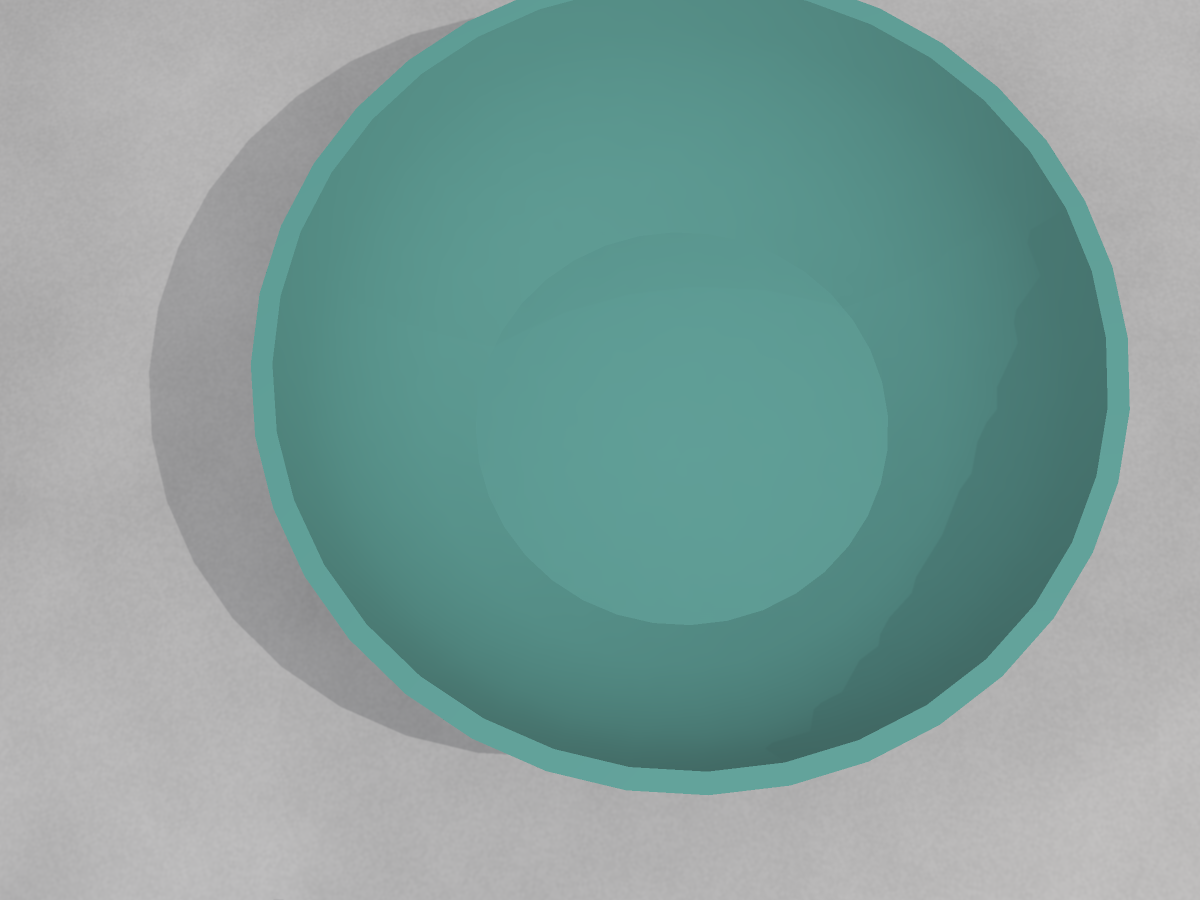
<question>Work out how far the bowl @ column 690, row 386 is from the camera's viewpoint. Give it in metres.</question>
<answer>about 0.276 meters</answer>
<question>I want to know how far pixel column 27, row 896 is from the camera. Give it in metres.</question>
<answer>about 0.259 meters</answer>
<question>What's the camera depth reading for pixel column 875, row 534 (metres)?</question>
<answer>about 0.267 meters</answer>
